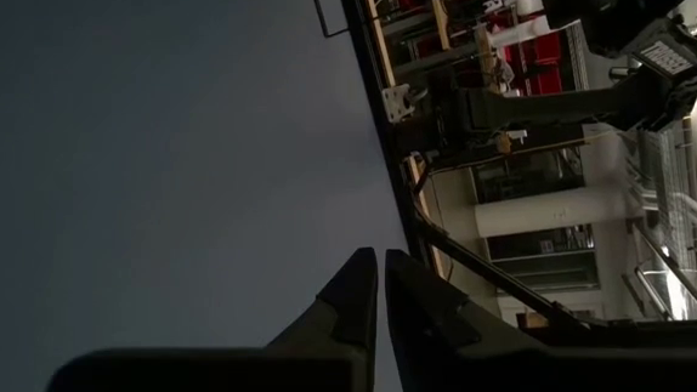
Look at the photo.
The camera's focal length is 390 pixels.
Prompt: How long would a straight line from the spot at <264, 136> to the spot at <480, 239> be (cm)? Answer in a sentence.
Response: The Euclidean distance from the spot at <264, 136> to the spot at <480, 239> measures 474.9 cm.

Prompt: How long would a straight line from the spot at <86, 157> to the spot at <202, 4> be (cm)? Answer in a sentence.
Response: The Euclidean distance from the spot at <86, 157> to the spot at <202, 4> measures 15.8 cm.

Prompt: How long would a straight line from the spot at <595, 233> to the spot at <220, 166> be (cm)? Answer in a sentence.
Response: The Euclidean distance from the spot at <595, 233> to the spot at <220, 166> measures 502.3 cm.

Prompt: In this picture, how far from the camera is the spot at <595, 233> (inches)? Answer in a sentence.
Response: The spot at <595, 233> lies at roughly 172.4 in from the camera.

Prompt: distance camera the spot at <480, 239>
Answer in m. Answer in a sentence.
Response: In this image, the depth of the spot at <480, 239> is roughly 4.741 m.

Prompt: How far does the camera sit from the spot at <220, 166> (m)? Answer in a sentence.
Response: The camera sees the spot at <220, 166> at a depth of 0.275 m.

